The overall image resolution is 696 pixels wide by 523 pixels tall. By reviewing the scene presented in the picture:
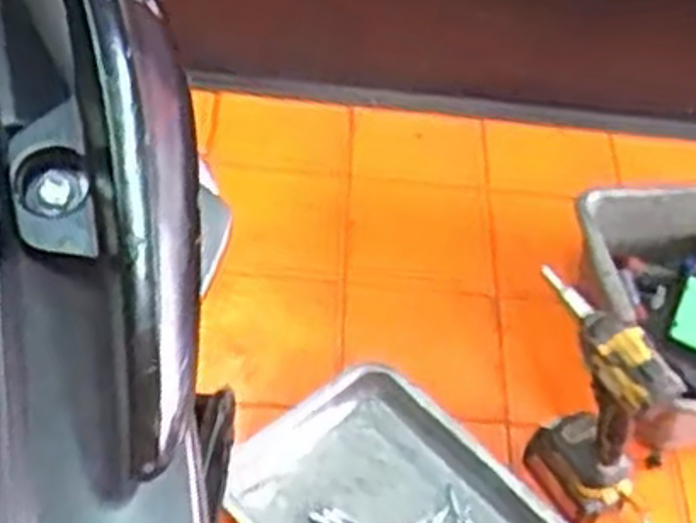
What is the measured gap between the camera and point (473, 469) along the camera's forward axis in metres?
1.22

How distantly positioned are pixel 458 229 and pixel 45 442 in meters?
1.10

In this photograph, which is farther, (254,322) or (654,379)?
(254,322)

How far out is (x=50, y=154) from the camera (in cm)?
44.1

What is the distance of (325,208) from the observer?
1.50 meters

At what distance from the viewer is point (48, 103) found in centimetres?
44.6

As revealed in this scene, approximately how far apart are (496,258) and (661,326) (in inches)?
10.72

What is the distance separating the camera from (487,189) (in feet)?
5.01

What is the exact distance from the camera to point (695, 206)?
4.557 feet

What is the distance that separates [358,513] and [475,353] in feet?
0.90

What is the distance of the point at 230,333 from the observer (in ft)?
4.52

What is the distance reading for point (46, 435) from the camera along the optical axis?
41.0 centimetres

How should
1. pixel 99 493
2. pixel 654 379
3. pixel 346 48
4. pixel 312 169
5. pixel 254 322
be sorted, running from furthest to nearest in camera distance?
pixel 346 48 → pixel 312 169 → pixel 254 322 → pixel 654 379 → pixel 99 493

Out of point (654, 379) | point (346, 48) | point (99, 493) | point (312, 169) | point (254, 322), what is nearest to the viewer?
point (99, 493)

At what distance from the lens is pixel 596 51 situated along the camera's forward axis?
1588 mm

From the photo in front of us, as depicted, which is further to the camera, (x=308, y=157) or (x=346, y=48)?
(x=346, y=48)

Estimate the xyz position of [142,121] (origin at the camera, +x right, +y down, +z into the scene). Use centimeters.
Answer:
(-7.4, -5.0, 40.8)

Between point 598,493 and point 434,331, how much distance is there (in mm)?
302

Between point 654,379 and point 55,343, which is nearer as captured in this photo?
point 55,343

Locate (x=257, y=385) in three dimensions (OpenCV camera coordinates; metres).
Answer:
(-0.109, 0.150, 1.370)

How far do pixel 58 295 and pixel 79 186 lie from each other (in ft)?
0.15

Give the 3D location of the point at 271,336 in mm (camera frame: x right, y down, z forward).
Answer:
(-94, 92, 1389)

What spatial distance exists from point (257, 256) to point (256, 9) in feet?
1.56
